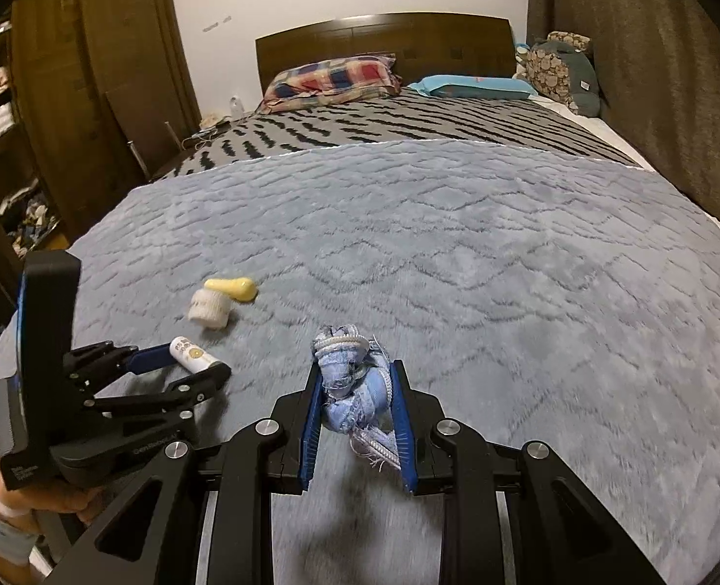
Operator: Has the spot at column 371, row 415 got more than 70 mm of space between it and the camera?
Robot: yes
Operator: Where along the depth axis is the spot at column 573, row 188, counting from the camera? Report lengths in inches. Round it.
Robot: From the viewpoint of this photo, the spot at column 573, row 188 is 14 in away.
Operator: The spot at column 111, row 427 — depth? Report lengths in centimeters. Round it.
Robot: From where the picture was taken, the spot at column 111, row 427 is about 10 cm away.
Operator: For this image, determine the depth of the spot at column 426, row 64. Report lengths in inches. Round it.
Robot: The range from the camera to the spot at column 426, row 64 is 50 in.
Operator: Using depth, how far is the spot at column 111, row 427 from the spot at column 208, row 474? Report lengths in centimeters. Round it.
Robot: In the real scene, the spot at column 111, row 427 and the spot at column 208, row 474 are separated by 9 cm, point to point.
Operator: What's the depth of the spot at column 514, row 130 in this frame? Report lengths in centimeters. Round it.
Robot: The camera is separated from the spot at column 514, row 130 by 65 cm.
